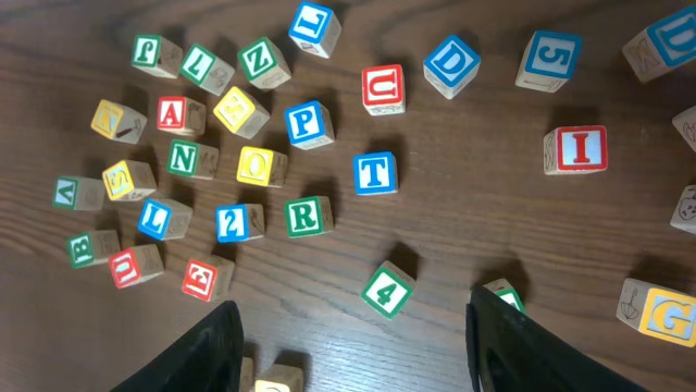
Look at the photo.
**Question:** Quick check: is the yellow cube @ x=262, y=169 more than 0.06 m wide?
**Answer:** no

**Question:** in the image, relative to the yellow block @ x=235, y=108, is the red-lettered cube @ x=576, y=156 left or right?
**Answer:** right

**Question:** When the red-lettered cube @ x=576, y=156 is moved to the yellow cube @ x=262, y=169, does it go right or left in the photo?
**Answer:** left

